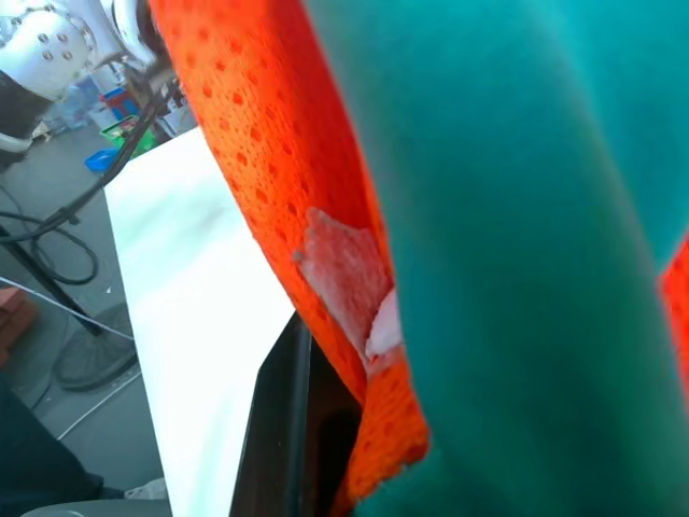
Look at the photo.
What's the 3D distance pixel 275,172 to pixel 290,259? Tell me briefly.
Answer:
About 1.3 cm.
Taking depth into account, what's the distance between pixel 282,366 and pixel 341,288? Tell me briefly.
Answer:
About 1.5 cm apart.
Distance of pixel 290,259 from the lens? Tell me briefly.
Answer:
That's 6.1 cm.
